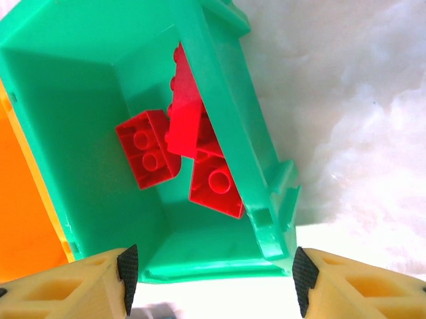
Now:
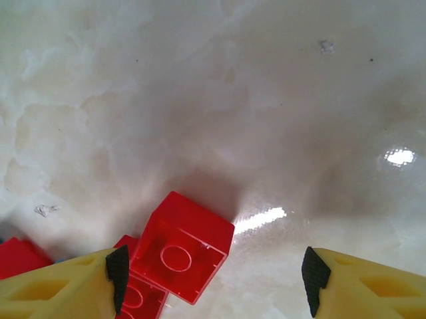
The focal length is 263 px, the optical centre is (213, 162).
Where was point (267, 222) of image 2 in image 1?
out of view
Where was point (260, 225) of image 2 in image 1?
out of view
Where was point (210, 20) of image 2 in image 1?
out of view
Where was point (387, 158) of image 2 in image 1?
out of view
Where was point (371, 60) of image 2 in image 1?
out of view
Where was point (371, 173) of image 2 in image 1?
out of view
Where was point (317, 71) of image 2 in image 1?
out of view
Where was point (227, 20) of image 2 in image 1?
out of view
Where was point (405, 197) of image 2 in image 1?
out of view
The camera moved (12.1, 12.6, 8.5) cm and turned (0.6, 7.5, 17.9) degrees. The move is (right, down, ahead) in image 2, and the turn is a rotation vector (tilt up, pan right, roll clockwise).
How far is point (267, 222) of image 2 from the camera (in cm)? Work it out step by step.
Match in image 1: out of view, so can't triangulate
Depth ~ 11.4 cm
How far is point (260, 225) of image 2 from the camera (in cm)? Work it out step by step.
Match in image 1: out of view, so can't triangulate
Depth ~ 11.5 cm
